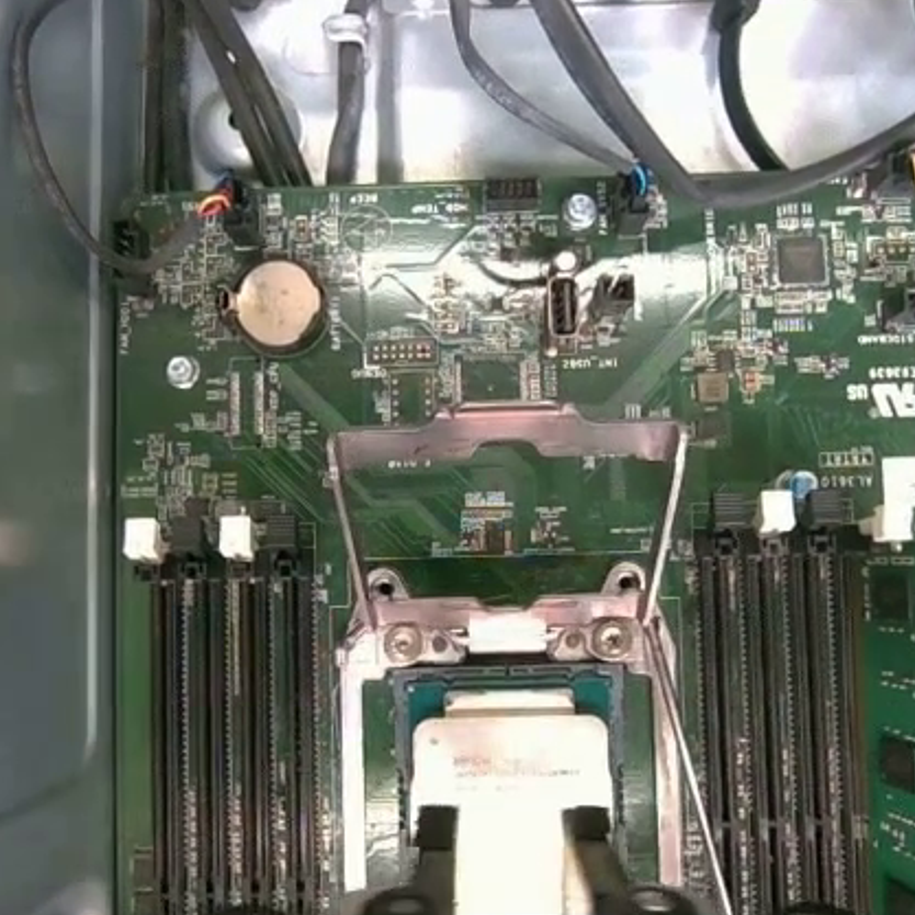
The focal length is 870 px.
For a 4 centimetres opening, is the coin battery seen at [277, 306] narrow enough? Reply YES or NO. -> YES
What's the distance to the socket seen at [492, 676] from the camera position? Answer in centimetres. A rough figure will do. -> 19 centimetres
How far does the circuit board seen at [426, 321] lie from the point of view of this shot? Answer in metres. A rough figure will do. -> 0.20 metres
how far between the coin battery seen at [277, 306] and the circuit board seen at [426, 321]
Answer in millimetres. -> 34 millimetres
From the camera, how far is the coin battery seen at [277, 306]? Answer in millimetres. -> 199 millimetres
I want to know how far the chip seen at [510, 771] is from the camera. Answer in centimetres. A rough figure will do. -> 19 centimetres
